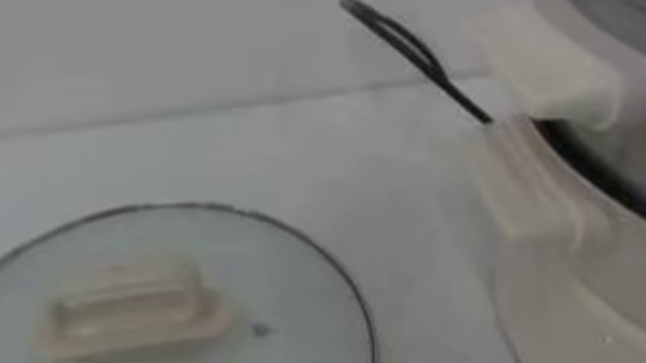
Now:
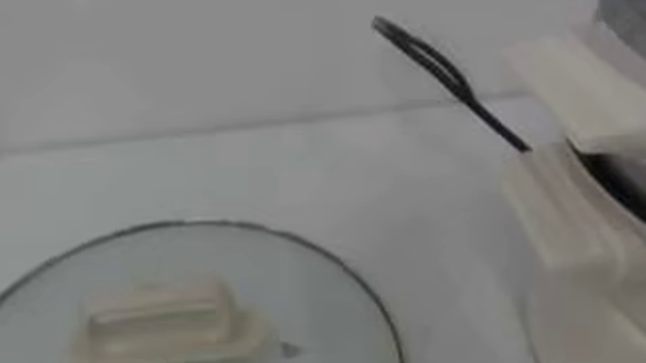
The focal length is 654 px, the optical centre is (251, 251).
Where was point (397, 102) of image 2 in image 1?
[367, 81]
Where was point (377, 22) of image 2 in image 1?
[345, 0]
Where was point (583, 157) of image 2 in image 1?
[540, 126]
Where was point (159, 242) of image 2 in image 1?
[129, 226]
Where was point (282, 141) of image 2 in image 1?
[252, 123]
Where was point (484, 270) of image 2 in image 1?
[453, 246]
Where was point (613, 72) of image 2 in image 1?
[568, 41]
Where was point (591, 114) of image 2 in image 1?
[546, 82]
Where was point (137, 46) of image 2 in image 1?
[103, 28]
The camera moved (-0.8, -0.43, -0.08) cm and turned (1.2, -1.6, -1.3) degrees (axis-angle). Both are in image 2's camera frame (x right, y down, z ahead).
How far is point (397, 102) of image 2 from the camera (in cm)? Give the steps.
In image 1: (367, 81)
Lens distortion: small
Without the rotation = (367, 81) rotated by (-1.2, 1.6, 1.3) degrees = (389, 98)
Parallax in x = 389 - 397 = -8 px, too small to triangulate
Depth by eye: about 61.7 cm
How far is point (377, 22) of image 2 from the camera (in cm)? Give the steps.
In image 1: (345, 0)
Lens distortion: small
Without the rotation = (345, 0) rotated by (-1.2, 1.6, 1.3) degrees = (368, 17)
Parallax in x = 368 - 377 = -9 px, too small to triangulate
Depth by eye: about 54.2 cm
